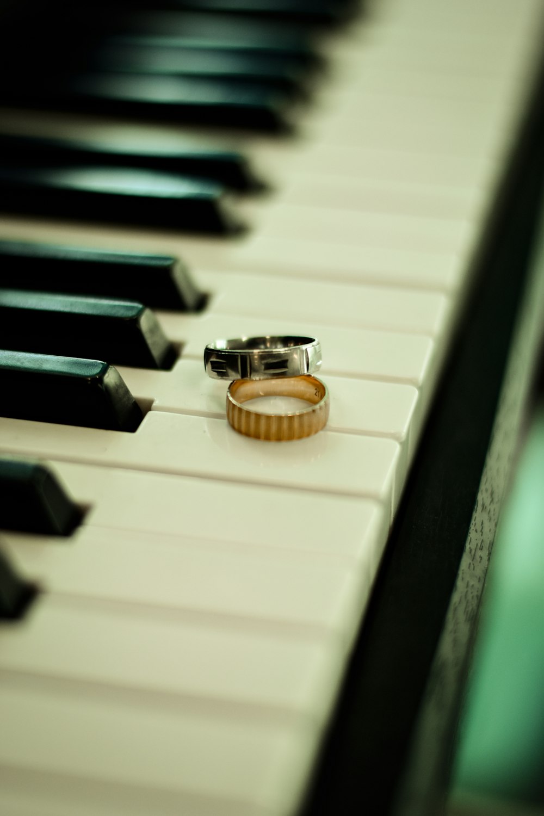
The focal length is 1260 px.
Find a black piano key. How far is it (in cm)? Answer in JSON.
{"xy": [205, 30], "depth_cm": 41.3}
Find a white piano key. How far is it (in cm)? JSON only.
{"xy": [227, 514], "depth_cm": 20.7}
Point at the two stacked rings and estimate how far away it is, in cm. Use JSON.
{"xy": [271, 380], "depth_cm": 24.3}
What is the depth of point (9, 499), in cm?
20.3
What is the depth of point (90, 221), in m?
0.300
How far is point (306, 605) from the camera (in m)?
0.191
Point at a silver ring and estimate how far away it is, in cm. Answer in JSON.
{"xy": [262, 357], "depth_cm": 22.5}
